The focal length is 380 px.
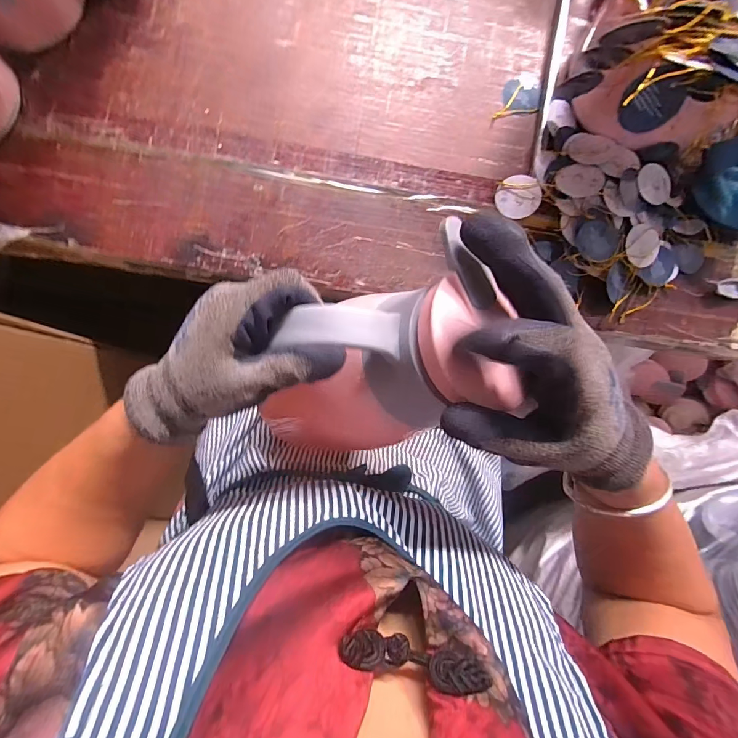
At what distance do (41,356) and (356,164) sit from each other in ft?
1.41

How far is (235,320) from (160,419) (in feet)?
0.27

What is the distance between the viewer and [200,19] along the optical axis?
45.8 cm

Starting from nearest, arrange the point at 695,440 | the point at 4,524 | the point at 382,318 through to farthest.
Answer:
the point at 382,318 < the point at 4,524 < the point at 695,440

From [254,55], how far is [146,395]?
1.489 ft

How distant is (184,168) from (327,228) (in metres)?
0.18

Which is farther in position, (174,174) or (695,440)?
(695,440)

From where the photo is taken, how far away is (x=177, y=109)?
0.45 metres

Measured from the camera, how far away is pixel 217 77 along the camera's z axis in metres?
0.46

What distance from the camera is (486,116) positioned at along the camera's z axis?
1.591 feet

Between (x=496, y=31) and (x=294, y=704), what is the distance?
0.69 metres

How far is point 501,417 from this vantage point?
0.681ft

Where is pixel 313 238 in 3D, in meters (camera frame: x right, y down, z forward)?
(-0.066, -0.155, 0.455)

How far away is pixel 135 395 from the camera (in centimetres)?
23.5

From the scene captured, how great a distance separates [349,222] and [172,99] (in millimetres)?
251

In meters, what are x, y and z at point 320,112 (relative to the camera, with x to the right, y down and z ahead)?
(-0.060, -0.312, 0.467)

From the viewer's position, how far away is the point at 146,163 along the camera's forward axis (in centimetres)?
44.5

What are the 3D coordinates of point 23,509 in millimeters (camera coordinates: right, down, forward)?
(-238, 96, 263)

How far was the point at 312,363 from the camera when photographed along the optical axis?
204 mm

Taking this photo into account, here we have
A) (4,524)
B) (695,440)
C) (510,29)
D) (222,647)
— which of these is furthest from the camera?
(695,440)

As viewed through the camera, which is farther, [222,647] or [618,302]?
[618,302]

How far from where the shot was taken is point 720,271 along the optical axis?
0.50 metres

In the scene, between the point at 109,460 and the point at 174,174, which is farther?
the point at 174,174
